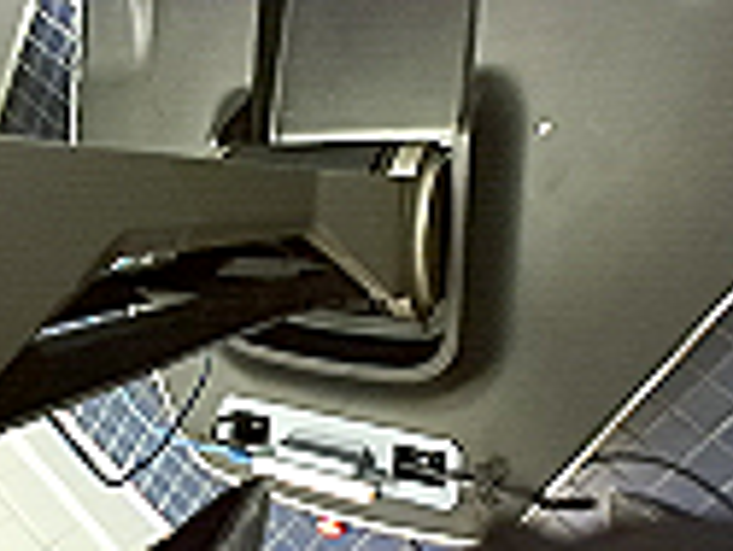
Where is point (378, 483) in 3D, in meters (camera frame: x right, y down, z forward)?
(0.009, 0.170, 0.417)

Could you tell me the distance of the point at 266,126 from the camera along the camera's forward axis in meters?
0.47

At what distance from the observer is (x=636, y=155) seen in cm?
36.0

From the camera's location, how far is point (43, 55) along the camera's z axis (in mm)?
930

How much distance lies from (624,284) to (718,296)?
0.06m

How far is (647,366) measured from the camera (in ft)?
1.21

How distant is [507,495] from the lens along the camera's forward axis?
1.311ft

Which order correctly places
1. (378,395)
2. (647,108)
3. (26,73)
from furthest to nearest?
(26,73)
(378,395)
(647,108)

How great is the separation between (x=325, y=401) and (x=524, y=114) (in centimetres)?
28.5

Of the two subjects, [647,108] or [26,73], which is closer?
[647,108]

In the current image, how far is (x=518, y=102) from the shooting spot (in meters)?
0.38

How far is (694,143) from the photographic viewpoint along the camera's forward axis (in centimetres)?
34.9

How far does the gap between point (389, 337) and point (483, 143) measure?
175 millimetres

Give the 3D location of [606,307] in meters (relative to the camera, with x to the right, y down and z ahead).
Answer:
(0.173, 0.023, 0.376)

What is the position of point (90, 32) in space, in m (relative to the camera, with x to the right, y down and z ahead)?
(-0.287, -0.254, 0.521)

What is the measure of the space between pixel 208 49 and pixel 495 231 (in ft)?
1.03

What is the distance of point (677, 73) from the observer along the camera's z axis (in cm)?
34.8

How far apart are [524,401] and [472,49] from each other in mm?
274

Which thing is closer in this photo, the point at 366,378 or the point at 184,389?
the point at 366,378

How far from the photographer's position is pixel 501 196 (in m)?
0.39

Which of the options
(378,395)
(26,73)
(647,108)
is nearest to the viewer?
(647,108)

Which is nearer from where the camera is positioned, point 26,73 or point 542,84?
point 542,84

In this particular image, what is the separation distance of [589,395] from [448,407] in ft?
0.35
